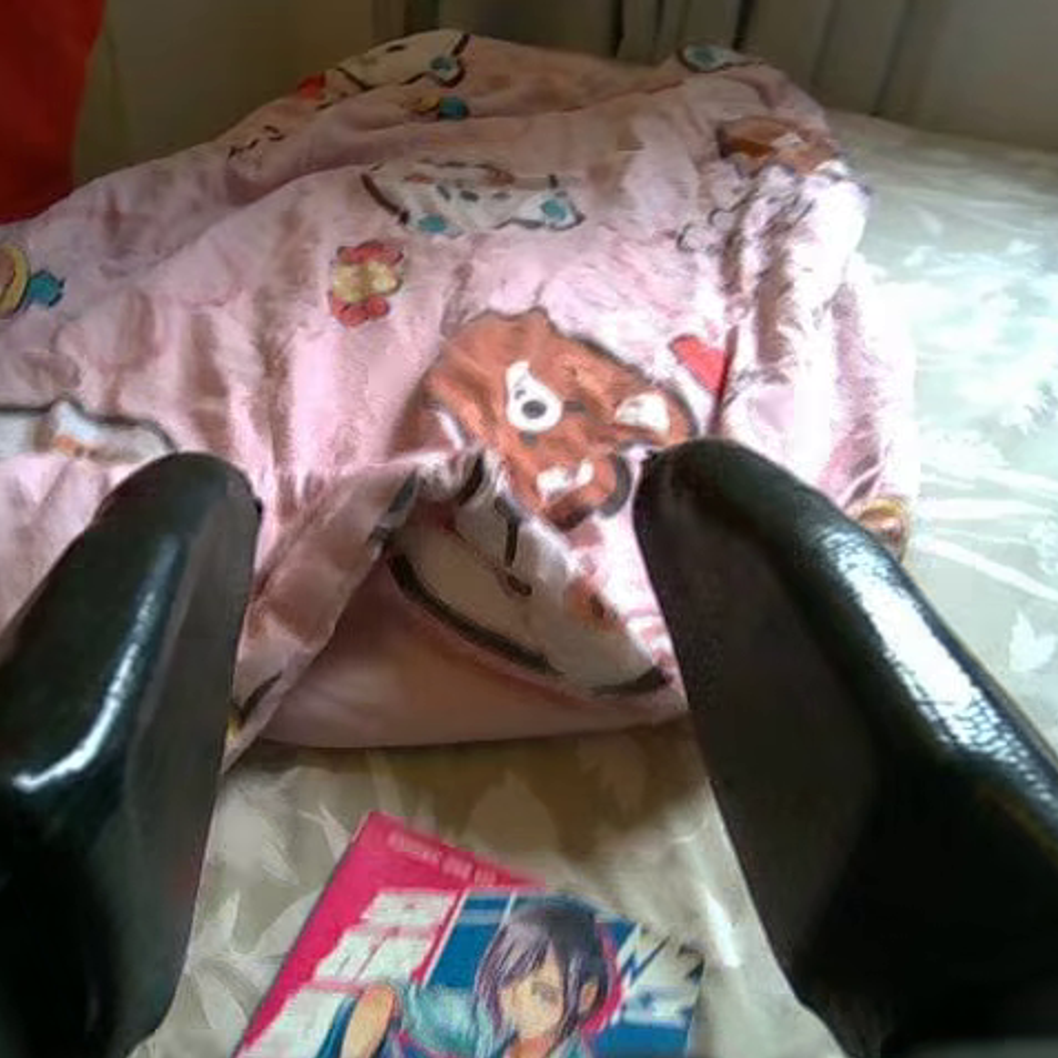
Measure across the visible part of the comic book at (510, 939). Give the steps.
Actual span ≈ 14.6 cm
Opposite edges: (298, 939), (673, 939)
Apparent span = 673 - 298 = 375 px
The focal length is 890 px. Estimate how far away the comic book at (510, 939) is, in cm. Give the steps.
Distance = focal length * actual span / apparent span = 890 * 14.6 / 375 = 34.7 cm
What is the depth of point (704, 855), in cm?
38.6
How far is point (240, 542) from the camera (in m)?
0.097
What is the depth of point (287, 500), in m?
0.437
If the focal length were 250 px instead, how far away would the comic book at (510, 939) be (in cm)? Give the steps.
Distance = focal length * actual span / apparent span = 250 * 14.6 / 375 = 9.7 cm
